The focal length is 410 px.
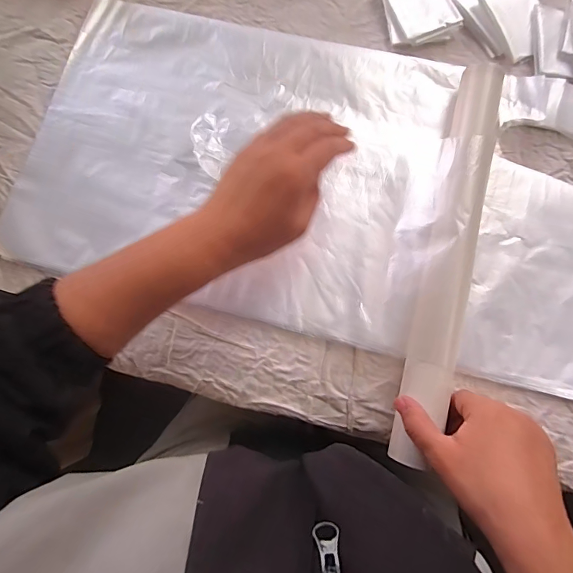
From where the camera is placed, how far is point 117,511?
212 mm

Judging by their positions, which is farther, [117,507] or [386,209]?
[386,209]

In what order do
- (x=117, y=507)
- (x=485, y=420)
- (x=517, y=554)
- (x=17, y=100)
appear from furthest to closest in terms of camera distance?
(x=17, y=100) > (x=485, y=420) > (x=517, y=554) > (x=117, y=507)

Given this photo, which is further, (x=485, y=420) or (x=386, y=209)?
(x=386, y=209)

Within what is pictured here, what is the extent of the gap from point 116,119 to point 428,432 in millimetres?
403

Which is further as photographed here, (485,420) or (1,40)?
(1,40)

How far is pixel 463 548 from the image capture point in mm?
171

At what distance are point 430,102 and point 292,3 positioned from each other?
0.195 meters

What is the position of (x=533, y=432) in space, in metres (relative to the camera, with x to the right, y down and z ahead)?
(0.173, 0.100, 0.289)

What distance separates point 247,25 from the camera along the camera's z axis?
0.418 meters

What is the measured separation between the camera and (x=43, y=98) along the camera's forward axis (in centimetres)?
40.7

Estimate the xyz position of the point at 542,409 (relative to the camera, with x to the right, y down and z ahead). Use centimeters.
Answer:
(21.9, 10.3, 35.2)

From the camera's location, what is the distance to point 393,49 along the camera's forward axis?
16.20 inches

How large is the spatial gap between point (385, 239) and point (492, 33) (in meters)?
0.260

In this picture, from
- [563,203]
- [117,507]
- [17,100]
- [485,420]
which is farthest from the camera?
[17,100]

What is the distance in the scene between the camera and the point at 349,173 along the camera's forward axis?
38.4cm

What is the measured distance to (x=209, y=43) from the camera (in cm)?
41.3

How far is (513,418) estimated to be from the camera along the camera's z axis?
0.953 ft

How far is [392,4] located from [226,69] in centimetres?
19.1

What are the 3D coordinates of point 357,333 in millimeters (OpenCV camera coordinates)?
(63, 39, 362)

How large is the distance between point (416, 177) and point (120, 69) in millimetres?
327

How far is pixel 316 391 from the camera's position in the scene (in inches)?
14.44

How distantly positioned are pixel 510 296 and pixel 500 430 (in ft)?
0.435
